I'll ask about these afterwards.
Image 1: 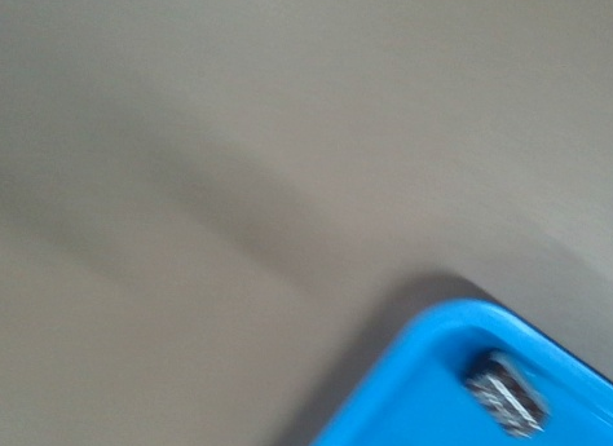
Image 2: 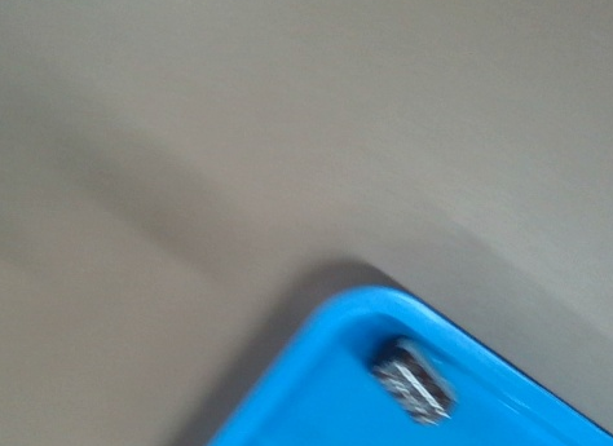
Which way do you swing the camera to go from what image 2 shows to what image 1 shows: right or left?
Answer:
Left.
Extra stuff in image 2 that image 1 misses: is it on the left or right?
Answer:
Right.
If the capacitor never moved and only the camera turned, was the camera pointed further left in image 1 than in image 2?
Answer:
Yes.
